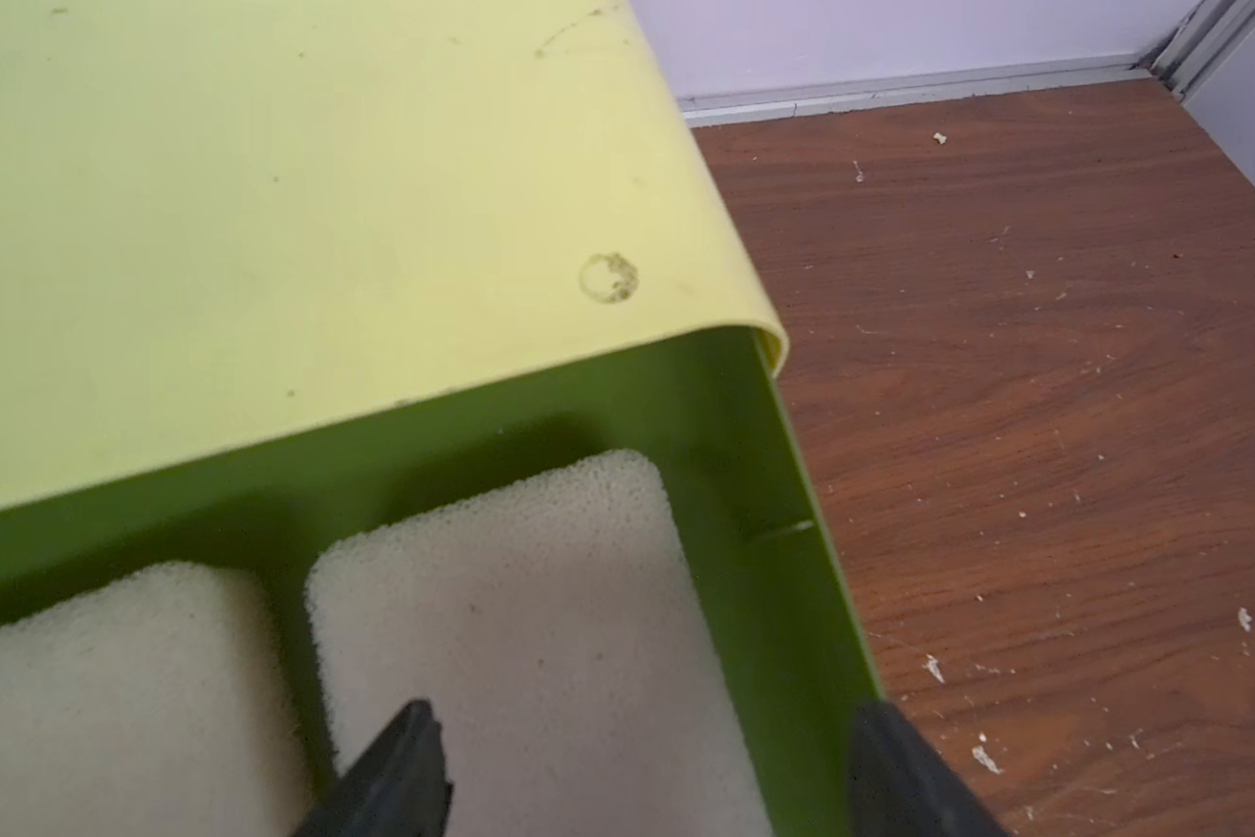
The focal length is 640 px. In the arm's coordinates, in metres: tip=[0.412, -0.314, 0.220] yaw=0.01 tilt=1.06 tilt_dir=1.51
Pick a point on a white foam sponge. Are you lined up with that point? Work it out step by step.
White foam sponge: at (517, 598)
Going straight down, the gripper lands at: (623, 722)
Offset right in the image ≈ -0.021 m
Offset up in the image ≈ 0.018 m
Image right, in the arm's axes = (cos(yaw), sin(yaw)) = (cos(0.01), sin(0.01)) = (1.000, 0.010)
Image up, in the arm's axes = (-sin(yaw), cos(yaw)) = (-0.010, 1.000)
Move = offset right × image right + offset up × image up = -0.021 × (1.000, 0.010) + 0.018 × (-0.010, 1.000) = (-0.021, 0.018) m
New position = tip + move = (0.412, -0.314) + (-0.021, 0.018) = (0.391, -0.296) m
Distance to move = √((-0.021)² + 0.018²) = 0.028 m
Lined up (within 0.02 m)? 0.028 ≥ 0.02, so no
